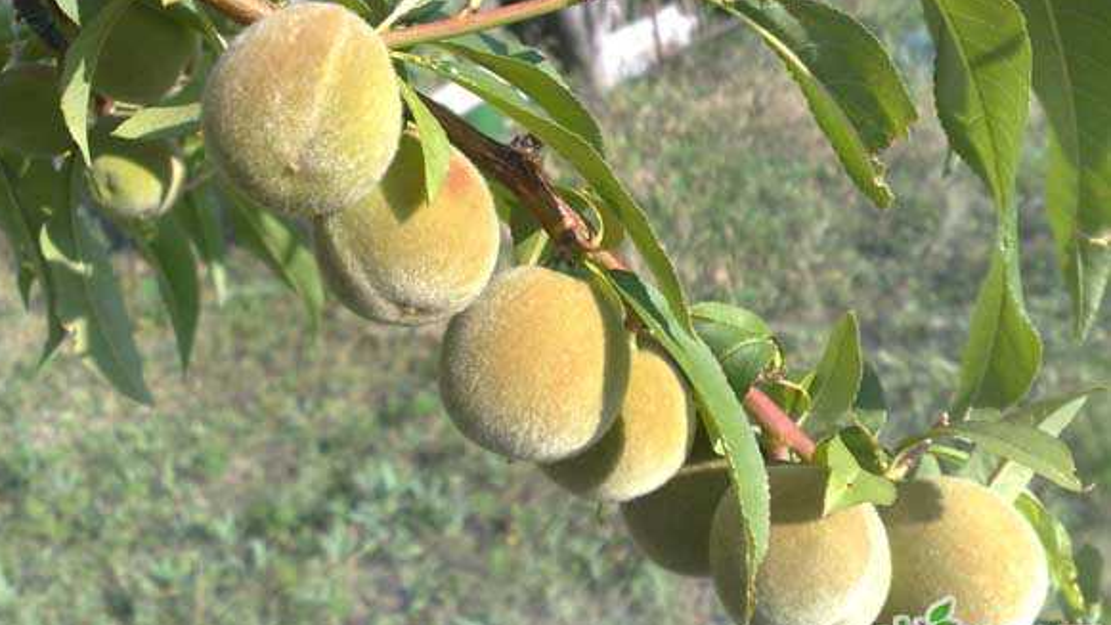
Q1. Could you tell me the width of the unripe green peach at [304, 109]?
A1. About 4.6cm.

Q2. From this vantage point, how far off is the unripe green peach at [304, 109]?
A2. About 42.9cm.

